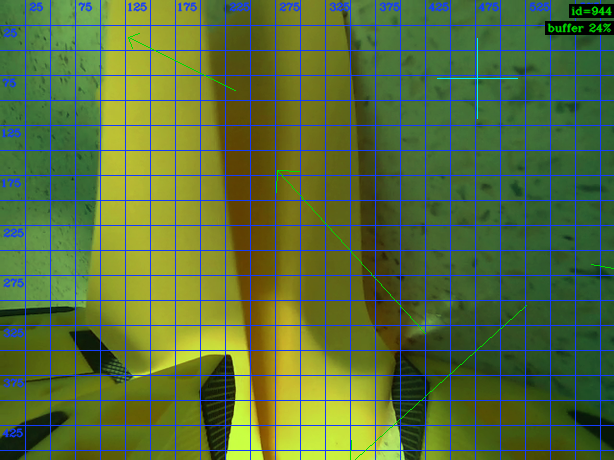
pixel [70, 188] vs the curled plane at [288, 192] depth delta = 10.0cm.
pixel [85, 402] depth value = 6.6cm.
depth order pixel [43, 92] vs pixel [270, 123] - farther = Pixel [43, 92].
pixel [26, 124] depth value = 19.2cm.
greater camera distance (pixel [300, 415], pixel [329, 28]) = Pixel [300, 415].
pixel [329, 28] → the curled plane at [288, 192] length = 3.4cm.
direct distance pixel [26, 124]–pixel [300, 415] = 19.8cm.
